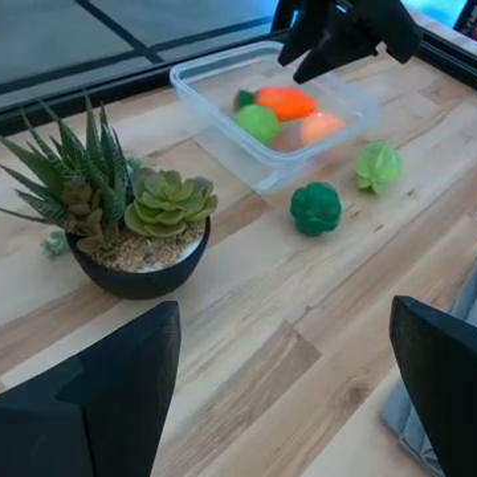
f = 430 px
Does the orange carrot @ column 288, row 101 lie to the left of the claw here?
Options: No | Yes
No
Relative to the potted plant, is the orange carrot on the left or the right in the image?
Options: right | left
right
Given the potted plant, is the orange carrot down or up from it in the picture?
Options: down | up
up
Using the orange carrot as the baseline, is the potted plant farther from the camera or closer to it?
Options: farther | closer
closer
